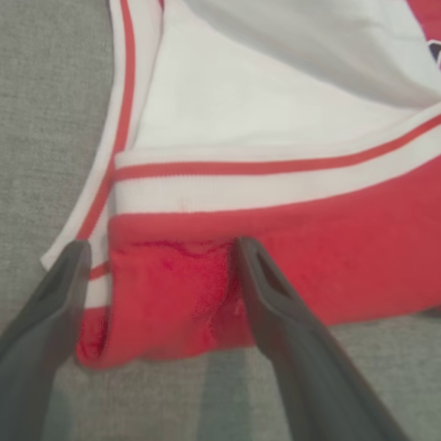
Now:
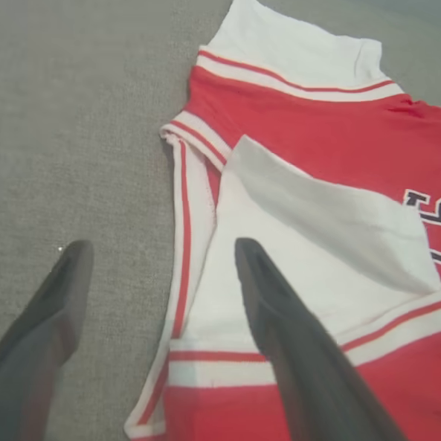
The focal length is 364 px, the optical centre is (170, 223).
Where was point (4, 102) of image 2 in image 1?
out of view
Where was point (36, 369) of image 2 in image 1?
on the gripper
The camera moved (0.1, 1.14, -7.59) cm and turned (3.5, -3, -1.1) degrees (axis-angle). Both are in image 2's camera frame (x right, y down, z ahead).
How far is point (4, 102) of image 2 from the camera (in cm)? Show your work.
Match in image 1: out of view, so can't triangulate
Depth: about 20.2 cm
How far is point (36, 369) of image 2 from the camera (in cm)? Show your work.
Match in image 1: it moves with the camera, so can't triangulate
Depth: about 7.1 cm
